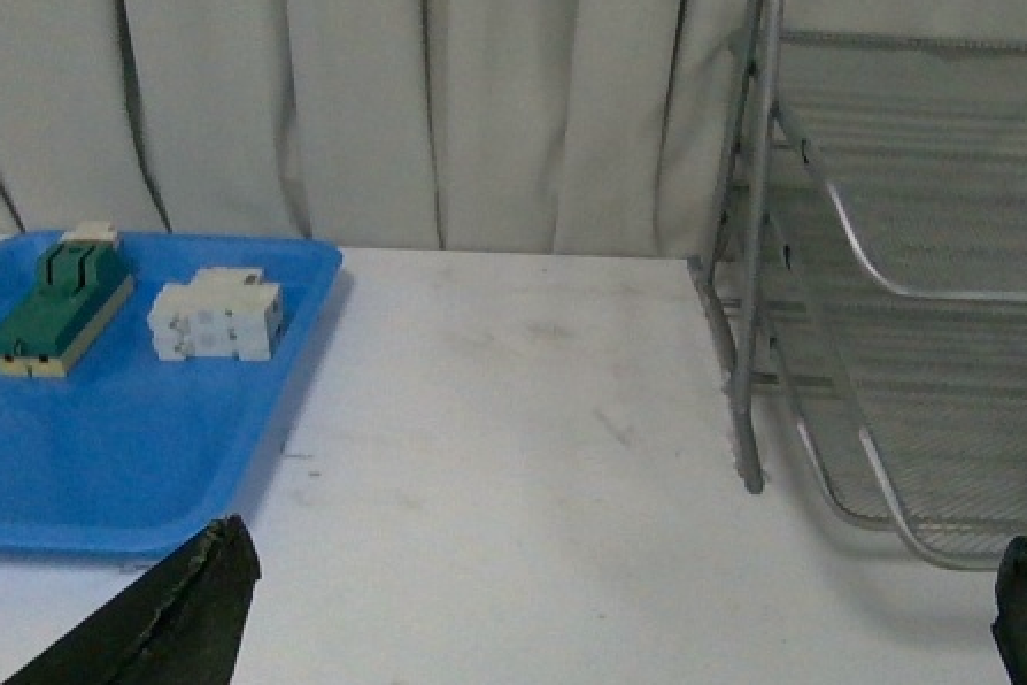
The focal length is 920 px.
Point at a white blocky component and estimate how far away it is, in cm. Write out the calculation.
Location: (224, 311)
Endpoints: (150, 313), (281, 313)
Apparent size = 281 - 150 = 131 px
Actual size ≈ 8.3 cm
Depth = focal length × actual size / apparent size = 920 × 8.3 / 131 = 58.3 cm
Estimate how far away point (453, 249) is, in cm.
74.9
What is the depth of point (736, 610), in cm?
43.2
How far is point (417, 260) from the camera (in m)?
0.74
